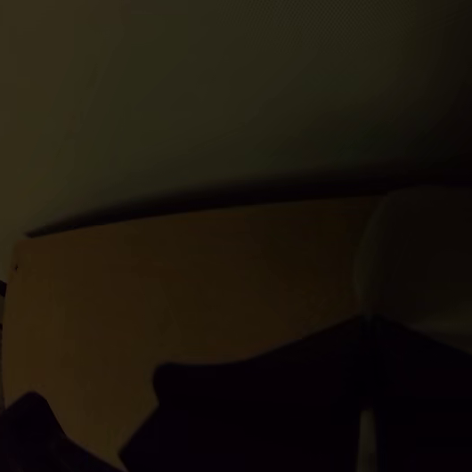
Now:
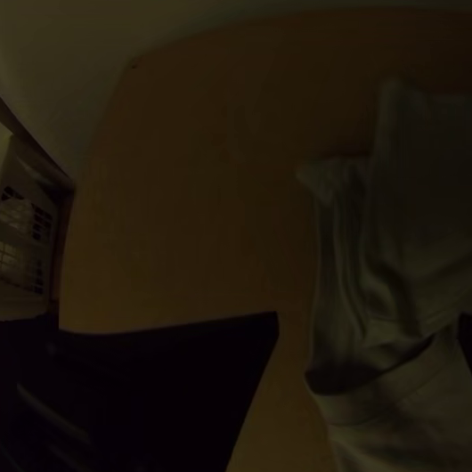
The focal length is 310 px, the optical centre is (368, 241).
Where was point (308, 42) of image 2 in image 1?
[205, 334]
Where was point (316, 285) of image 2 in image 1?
out of view
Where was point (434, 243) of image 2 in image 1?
out of view
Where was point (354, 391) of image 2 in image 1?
out of view
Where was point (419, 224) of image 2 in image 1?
out of view
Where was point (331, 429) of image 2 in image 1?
out of view
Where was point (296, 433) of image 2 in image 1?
out of view
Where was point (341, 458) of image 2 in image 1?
out of view
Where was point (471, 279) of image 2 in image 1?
out of view
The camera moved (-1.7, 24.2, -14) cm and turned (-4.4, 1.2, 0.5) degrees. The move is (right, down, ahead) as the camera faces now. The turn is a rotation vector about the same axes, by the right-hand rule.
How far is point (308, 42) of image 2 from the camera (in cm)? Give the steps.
In image 1: (205, 334)
Lens distortion: too large to triangulate
Estimated depth ≈ 26.7 cm
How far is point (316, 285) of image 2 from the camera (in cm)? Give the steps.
In image 1: out of view, so can't triangulate
Estimated depth ≈ 18.9 cm
